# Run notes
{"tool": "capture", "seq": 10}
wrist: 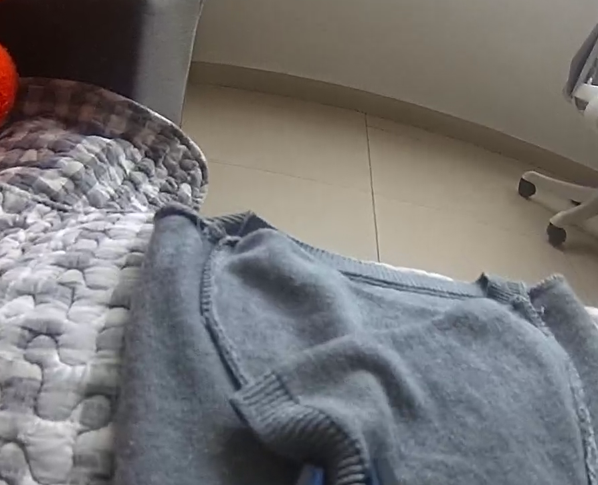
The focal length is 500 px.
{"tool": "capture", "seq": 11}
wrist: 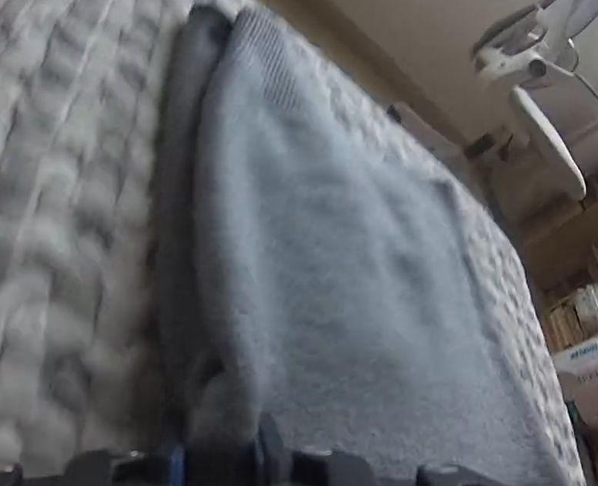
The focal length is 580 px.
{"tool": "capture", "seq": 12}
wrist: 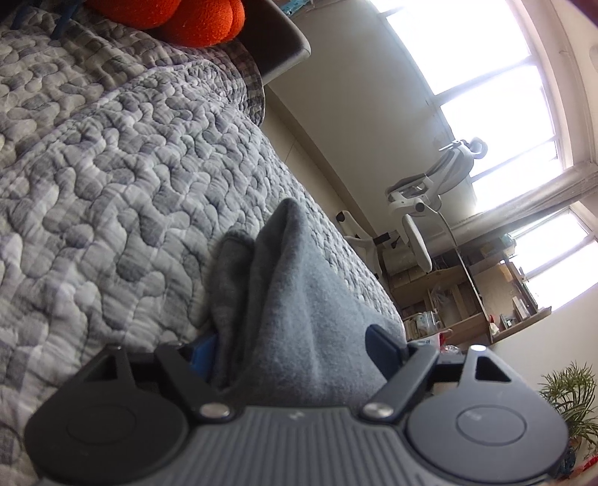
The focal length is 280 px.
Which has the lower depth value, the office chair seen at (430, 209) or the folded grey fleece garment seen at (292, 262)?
The folded grey fleece garment
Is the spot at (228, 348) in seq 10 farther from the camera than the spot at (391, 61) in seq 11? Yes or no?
No
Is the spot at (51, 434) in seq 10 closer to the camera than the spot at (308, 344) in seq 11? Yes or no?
Yes
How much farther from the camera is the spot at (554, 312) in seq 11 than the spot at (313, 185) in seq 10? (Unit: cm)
76.5cm
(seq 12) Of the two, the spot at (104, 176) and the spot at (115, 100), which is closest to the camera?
The spot at (104, 176)
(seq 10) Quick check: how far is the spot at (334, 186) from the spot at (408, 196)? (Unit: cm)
21.4cm
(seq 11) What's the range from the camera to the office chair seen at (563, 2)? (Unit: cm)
145.8cm
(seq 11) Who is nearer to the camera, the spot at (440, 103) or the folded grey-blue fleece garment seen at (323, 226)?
The folded grey-blue fleece garment seen at (323, 226)
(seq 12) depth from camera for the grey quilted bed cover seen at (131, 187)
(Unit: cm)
13.3cm
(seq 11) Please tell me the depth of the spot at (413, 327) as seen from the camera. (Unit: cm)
24.9cm
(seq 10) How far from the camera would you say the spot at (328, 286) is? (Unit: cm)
22.8cm
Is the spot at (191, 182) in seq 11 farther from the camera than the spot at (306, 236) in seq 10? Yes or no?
No
